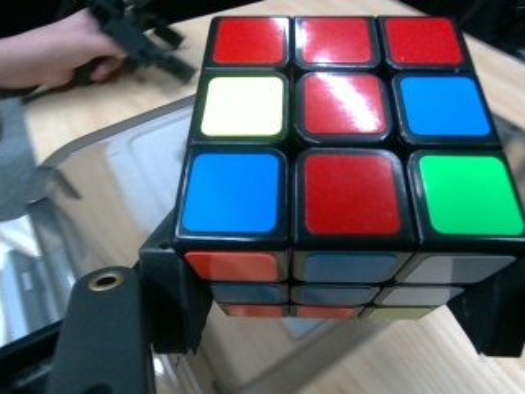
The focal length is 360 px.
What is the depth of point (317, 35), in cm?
8.4
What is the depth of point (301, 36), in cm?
8.4
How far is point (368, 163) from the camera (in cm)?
6.7
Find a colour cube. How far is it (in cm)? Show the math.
Position in the image: (350, 209)
Edge pixels: (184, 167), (507, 167)
Size in pixels = 507 - 184 = 323 px
Physical size ≈ 6.1 cm
Depth = focal length · physical size / size in pixels = 360 · 6.1 / 323 = 6.8 cm
